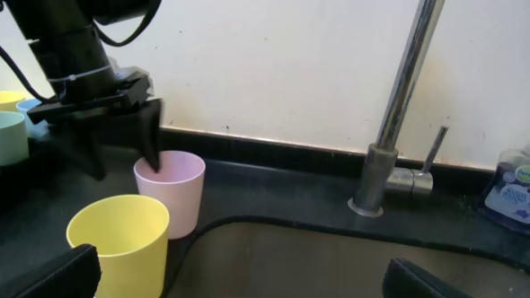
Prompt: Is the faucet at pixel (x=400, y=108) right of the gripper or left of it?
Response: right

Prompt: Left/right offset of the soap bottle at pixel (x=507, y=193) with respect to the end effector in millimetres? No need to be exact.
Response: right 317 millimetres

Prompt: Straight-line distance, gripper fingertips to the pink cup at pixel (x=175, y=188) in millimetres? No need to be exact.
Response: 192 millimetres

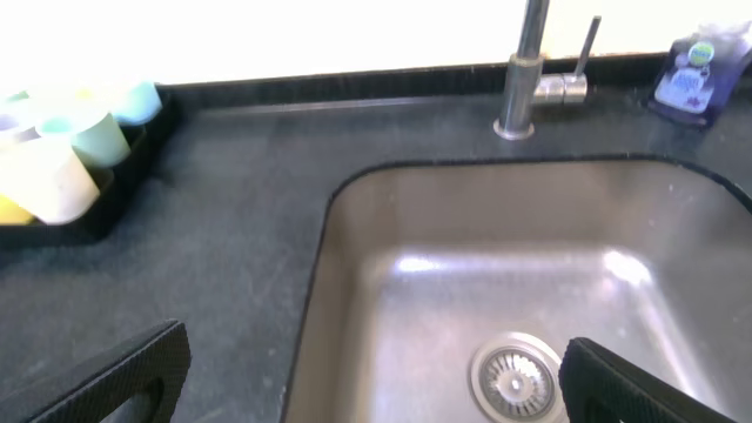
Prompt: Is the tray at pixel (x=112, y=194) right of the gripper or left of it?
Response: left

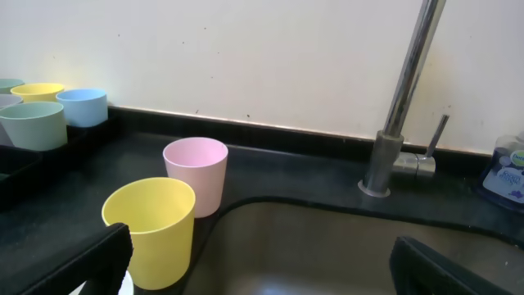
Prompt: Is the pink cup at pixel (x=196, y=174) right of the gripper or left of it?
Response: left

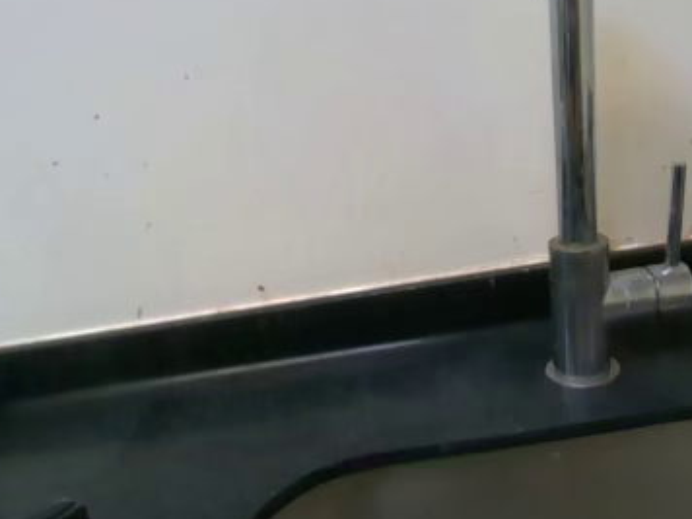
Prompt: Is the faucet at pixel (x=570, y=168) right of the gripper or left of it?
Response: right

